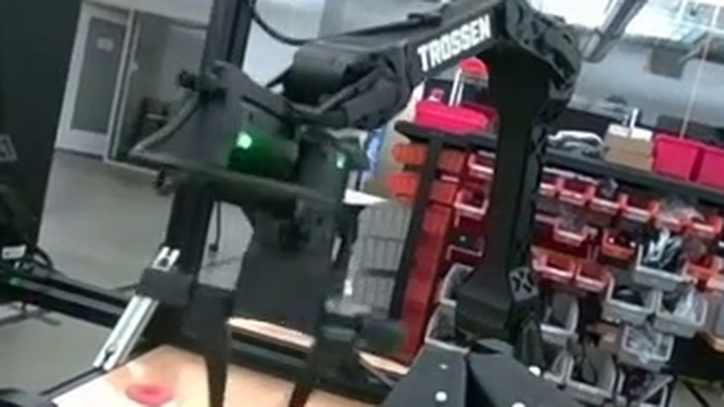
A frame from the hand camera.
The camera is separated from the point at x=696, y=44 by 4.4 m.
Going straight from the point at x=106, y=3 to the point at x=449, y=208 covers 3.2 m.
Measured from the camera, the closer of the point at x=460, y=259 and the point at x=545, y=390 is the point at x=545, y=390.
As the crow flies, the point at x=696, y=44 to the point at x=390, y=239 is 2.8 m.
